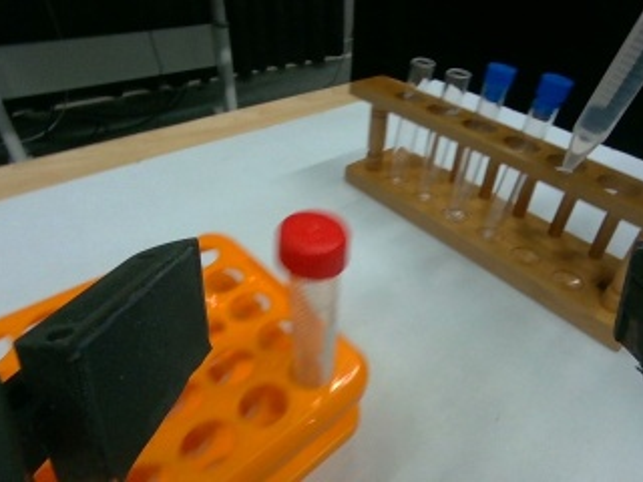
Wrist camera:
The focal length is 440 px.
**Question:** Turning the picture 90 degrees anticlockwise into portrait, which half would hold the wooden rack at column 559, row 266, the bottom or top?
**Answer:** top

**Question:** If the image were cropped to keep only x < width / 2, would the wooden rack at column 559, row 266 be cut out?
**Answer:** yes

